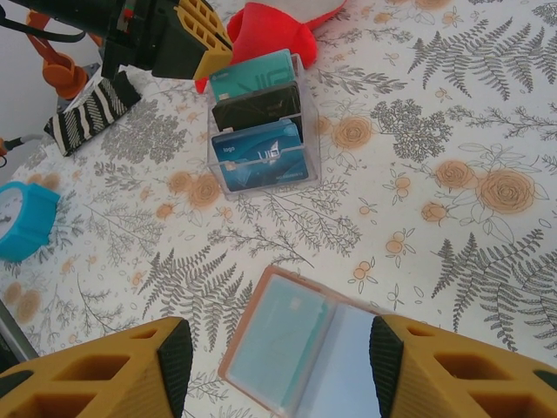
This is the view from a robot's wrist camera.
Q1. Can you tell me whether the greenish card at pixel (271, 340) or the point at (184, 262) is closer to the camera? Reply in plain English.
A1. The greenish card at pixel (271, 340), by the look of it.

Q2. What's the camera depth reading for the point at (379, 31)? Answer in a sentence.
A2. The depth is 39.5 cm.

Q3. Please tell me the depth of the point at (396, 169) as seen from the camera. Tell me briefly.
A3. 31.8 cm or so.

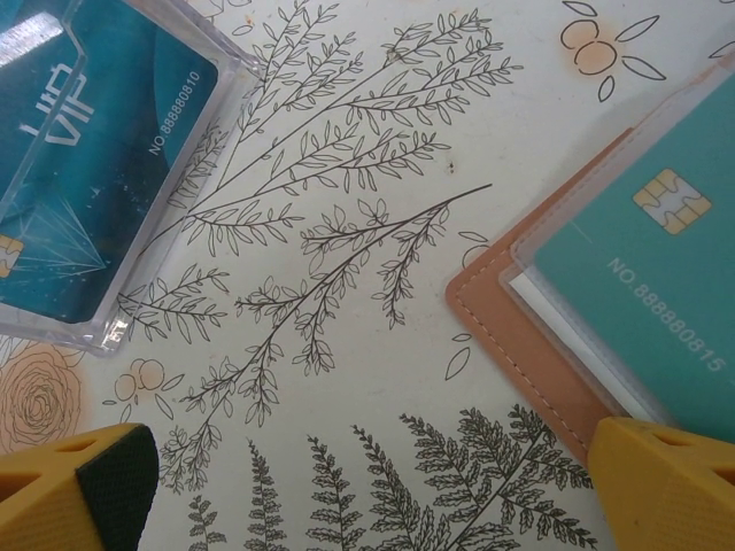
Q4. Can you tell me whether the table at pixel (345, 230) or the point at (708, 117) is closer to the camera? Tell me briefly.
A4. The point at (708, 117), by the look of it.

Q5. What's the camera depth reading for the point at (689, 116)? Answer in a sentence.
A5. The depth is 8.9 cm.

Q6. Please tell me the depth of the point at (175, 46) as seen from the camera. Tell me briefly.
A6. 12.9 cm or so.

